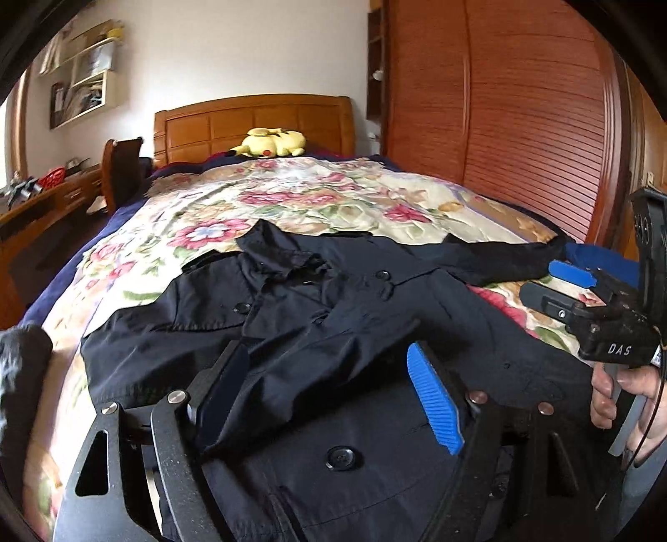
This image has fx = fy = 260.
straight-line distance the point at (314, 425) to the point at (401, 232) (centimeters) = 47
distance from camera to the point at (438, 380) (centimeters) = 8
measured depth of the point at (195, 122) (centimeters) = 128
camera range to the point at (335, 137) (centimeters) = 161
